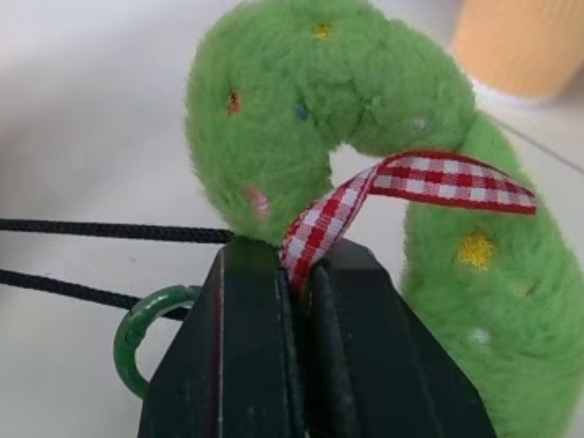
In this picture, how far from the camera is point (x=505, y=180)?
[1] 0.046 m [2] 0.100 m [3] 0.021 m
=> 2
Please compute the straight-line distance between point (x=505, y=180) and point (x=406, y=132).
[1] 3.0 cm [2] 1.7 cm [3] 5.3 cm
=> 2
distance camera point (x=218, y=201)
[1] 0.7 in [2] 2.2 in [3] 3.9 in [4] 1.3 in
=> 3
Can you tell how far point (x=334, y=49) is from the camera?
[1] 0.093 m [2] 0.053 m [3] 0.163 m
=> 1
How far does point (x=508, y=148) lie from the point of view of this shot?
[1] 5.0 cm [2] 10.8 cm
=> 2
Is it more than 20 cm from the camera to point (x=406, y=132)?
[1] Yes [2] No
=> 2
